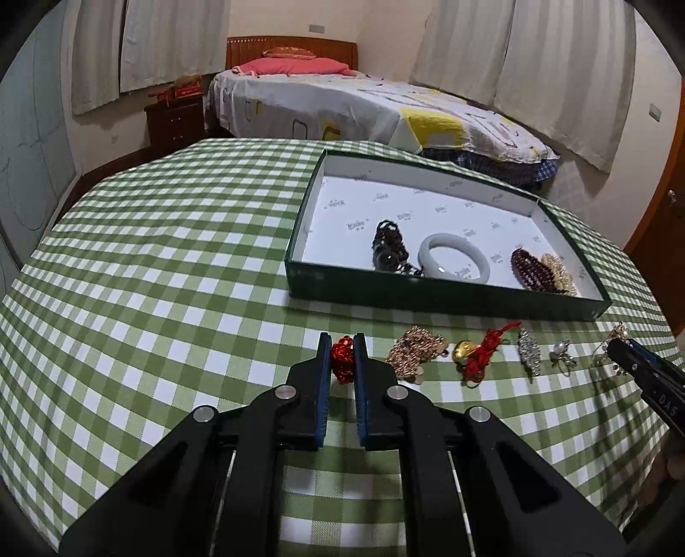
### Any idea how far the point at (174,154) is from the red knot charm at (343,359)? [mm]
~581 mm

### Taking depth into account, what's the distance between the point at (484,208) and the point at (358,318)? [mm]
~269 mm

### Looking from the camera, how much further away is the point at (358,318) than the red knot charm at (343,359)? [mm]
~62 mm

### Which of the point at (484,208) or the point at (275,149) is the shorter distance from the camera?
the point at (484,208)

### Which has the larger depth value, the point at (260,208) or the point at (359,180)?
the point at (359,180)

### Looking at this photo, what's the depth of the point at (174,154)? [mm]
~445 mm

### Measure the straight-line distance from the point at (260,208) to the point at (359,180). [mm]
~135 mm

